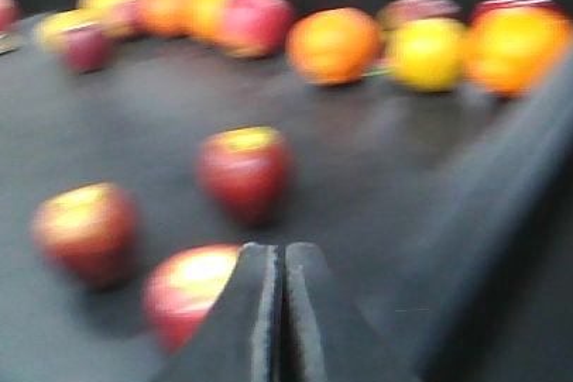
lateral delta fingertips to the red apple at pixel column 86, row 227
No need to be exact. 141 mm left
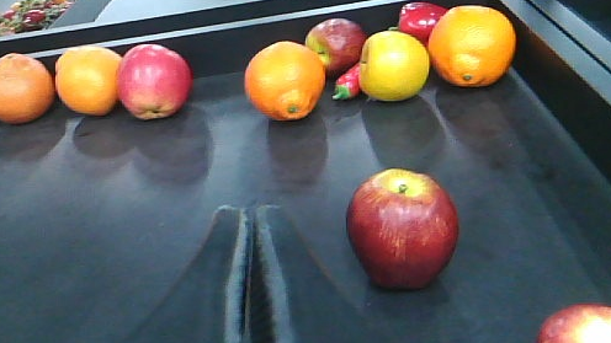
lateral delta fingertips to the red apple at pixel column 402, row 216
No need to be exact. 108 mm right
